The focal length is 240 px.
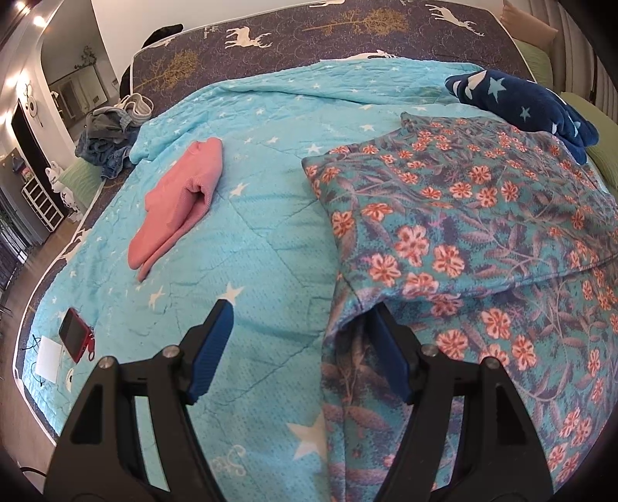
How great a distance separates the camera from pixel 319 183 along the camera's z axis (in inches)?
7.08

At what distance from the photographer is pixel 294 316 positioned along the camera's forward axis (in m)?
0.128

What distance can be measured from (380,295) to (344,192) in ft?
0.265

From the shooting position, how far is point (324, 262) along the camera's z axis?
0.490 feet

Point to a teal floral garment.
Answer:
(471,239)

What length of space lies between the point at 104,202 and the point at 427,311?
3.259 ft

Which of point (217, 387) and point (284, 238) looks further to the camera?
point (284, 238)

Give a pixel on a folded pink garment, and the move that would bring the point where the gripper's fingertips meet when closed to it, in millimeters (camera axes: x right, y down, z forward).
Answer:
(182,197), offset (-140, -92, 127)

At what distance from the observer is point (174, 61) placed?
737 mm

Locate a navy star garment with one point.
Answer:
(522, 104)

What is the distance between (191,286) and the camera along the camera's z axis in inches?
6.92

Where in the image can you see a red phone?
(75, 334)

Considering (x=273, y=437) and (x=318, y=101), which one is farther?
(x=318, y=101)

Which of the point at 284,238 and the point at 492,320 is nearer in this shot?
the point at 492,320

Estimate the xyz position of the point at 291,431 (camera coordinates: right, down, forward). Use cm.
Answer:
(-0.3, 8.6, 8.4)

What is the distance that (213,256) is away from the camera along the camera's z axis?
0.189 meters

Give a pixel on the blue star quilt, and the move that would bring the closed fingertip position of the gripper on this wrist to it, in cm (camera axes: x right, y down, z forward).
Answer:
[251,239], offset (-3.7, -3.9, 5.6)

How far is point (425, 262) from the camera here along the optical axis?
100 mm

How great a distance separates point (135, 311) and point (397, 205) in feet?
0.835

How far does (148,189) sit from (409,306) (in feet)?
1.999

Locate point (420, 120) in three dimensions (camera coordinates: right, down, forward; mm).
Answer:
(162, -165, 254)

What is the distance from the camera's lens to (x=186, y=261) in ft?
0.666
